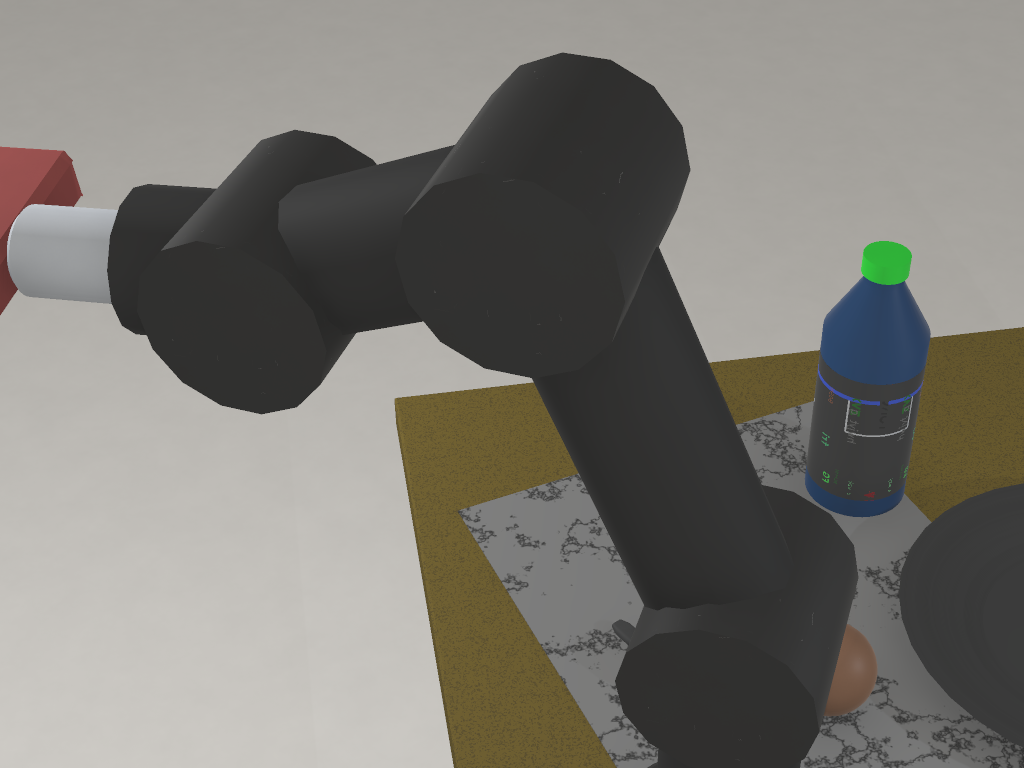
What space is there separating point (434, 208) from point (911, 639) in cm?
52.0

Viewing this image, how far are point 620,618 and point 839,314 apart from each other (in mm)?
240

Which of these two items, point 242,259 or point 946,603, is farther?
point 946,603

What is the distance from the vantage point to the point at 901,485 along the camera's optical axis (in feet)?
3.737

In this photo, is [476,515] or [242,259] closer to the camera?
[242,259]

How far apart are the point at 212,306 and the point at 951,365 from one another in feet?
2.300

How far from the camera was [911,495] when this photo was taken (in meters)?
1.158

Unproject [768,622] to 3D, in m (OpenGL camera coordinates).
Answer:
(0.113, -0.105, -0.739)

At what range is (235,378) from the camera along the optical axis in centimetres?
77.3

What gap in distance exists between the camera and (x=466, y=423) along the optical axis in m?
1.228

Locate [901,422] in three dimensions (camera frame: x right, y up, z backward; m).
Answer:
(0.254, -0.025, -1.095)

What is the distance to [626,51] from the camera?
3694 mm

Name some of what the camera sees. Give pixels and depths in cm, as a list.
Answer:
- bottle (868, 389): 107.3 cm

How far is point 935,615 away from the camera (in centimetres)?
104.8

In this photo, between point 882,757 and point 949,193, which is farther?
point 949,193

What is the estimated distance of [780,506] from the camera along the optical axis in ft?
2.604

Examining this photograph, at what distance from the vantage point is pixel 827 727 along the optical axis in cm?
99.6

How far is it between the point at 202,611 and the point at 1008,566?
1497 mm
